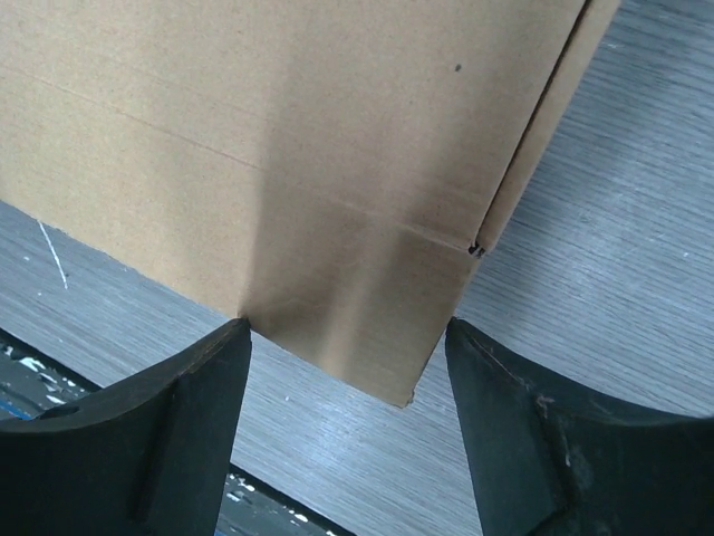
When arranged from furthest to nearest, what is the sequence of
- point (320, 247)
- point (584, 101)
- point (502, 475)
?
point (584, 101) → point (320, 247) → point (502, 475)

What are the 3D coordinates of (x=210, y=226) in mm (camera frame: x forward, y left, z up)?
(133, 43, 14)

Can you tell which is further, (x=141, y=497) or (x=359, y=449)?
(x=359, y=449)

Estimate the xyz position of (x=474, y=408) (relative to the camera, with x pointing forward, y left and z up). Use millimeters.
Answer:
(115, -33, -36)

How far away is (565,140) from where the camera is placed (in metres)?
0.15

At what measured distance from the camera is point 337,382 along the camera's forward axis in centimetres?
21.7

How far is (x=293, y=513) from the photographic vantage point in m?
0.27

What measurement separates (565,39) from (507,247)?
0.09 m

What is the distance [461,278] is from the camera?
0.374 feet

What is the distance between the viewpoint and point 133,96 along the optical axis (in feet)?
0.41

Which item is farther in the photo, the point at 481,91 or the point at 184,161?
the point at 184,161

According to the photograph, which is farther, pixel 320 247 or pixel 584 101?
pixel 584 101

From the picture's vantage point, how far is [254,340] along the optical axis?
22.4 cm

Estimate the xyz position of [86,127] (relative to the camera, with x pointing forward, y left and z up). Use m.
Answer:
(0.135, 0.083, 0.045)

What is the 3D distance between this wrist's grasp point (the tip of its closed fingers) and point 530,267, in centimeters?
7.5

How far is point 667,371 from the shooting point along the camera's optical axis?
16.4 centimetres

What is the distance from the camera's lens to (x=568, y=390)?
84 mm

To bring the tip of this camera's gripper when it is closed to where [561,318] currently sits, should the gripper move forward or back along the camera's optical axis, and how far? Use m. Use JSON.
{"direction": "forward", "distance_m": 0.021}

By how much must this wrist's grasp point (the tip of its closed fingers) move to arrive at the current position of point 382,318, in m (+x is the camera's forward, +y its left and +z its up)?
(-0.025, -0.011, 0.005)

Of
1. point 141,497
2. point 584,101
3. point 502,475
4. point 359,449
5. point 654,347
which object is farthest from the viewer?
point 359,449

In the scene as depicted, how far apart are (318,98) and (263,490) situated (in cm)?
24.4

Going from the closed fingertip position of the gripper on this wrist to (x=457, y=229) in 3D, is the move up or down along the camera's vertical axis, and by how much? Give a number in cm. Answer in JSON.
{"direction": "up", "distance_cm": 2.9}

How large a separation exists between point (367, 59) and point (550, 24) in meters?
0.04

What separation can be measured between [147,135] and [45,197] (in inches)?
2.14

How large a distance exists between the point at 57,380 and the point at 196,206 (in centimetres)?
24.1

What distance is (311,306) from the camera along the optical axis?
0.13m

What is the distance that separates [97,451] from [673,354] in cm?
18.5
